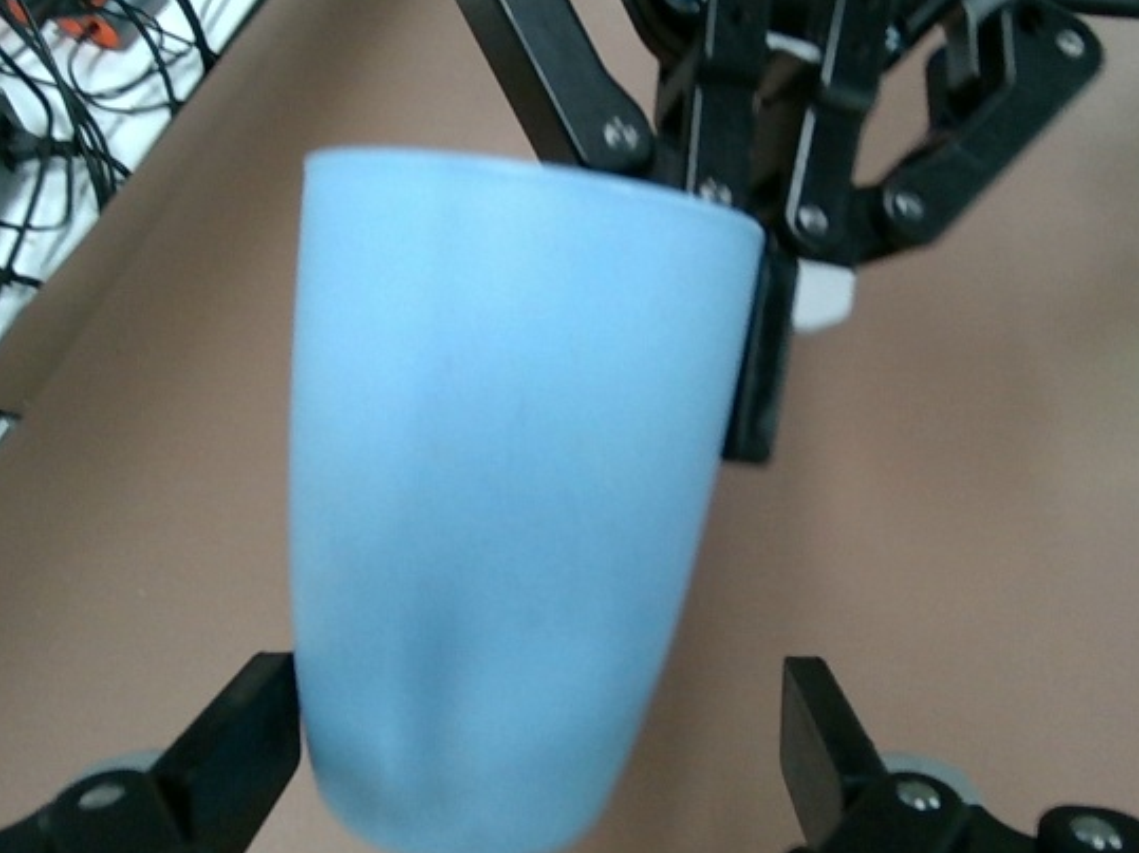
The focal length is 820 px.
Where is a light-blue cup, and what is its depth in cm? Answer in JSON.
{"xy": [520, 330], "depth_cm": 10.6}
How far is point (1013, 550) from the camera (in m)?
0.577
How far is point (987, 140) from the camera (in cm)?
15.0
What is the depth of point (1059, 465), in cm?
62.4
